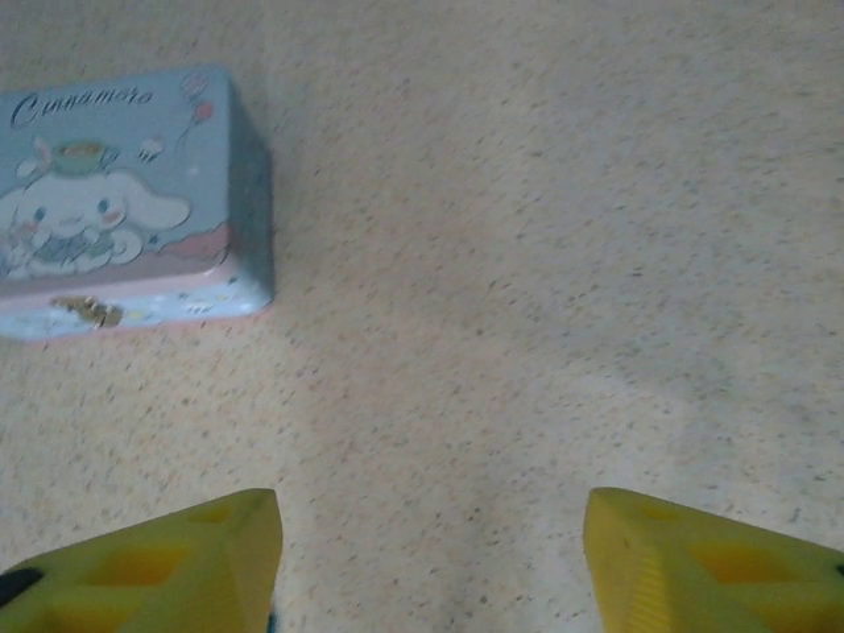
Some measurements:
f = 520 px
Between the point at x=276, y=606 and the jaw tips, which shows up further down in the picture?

In the picture, the point at x=276, y=606 appears further down.

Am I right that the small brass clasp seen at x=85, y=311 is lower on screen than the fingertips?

No.

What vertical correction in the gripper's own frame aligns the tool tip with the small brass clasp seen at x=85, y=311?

It's 44 mm down in the gripper's frame.

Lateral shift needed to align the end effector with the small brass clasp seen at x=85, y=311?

Probably 184 mm to the left.

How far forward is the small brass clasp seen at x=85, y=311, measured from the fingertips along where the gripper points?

Roughly 179 mm.

